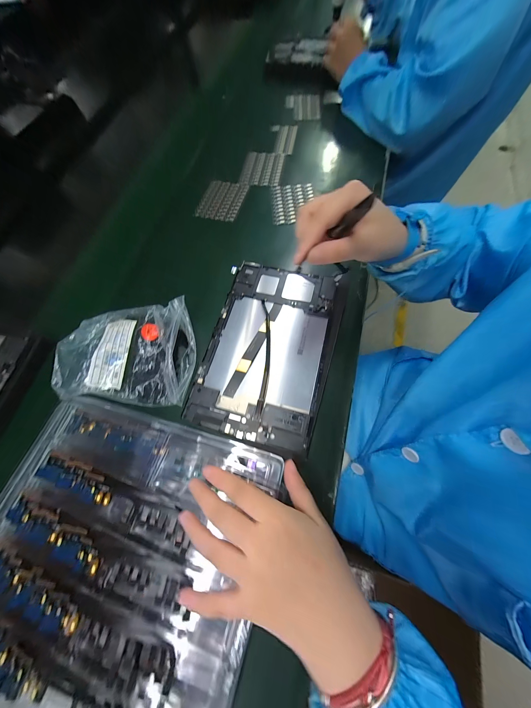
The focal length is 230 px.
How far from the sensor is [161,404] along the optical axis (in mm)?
294

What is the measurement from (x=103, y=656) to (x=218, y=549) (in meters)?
0.132

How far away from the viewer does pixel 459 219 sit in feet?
0.819

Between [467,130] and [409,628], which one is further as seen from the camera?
[467,130]

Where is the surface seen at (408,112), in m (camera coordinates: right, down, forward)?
(0.238, -0.401, 0.380)

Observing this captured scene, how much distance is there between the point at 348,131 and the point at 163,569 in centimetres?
78.1

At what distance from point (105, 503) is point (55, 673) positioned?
0.370 ft

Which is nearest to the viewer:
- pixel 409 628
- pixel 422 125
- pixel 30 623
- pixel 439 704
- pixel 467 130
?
pixel 439 704

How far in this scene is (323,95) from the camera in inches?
21.20

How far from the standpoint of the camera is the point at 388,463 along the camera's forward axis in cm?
29.9

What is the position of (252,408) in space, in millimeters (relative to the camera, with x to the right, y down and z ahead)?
(-15, 64, 265)

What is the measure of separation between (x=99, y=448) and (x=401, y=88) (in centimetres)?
68.0

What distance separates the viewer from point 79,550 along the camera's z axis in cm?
21.0

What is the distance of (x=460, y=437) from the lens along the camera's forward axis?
217 millimetres

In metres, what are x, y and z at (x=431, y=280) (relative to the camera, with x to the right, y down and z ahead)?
(0.206, -0.092, 0.284)

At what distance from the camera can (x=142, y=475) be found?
236mm

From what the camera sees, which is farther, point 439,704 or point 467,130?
point 467,130

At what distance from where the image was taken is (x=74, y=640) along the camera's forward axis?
18.7 cm

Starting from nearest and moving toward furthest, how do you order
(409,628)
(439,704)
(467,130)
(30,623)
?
(439,704) → (409,628) → (30,623) → (467,130)

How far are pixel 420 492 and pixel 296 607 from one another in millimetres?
196

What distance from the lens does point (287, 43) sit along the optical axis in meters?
0.553

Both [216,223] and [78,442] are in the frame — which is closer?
[78,442]

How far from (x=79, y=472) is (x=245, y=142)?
940mm
